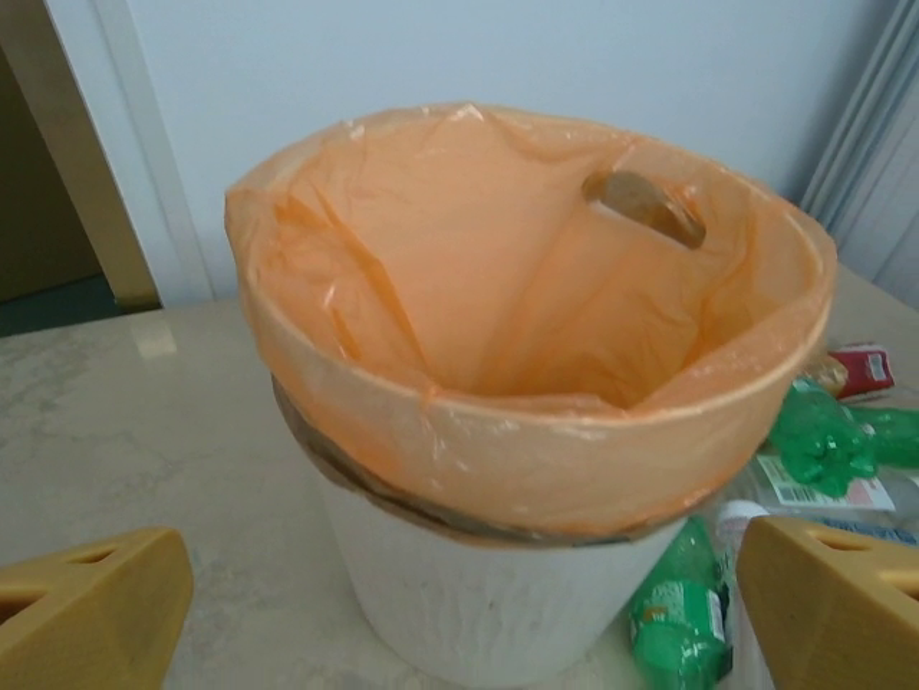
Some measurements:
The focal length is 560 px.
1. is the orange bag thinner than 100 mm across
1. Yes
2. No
2. No
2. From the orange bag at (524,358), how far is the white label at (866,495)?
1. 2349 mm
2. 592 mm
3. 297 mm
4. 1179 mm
3. 297 mm
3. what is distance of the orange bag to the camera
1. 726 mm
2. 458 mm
2. 458 mm
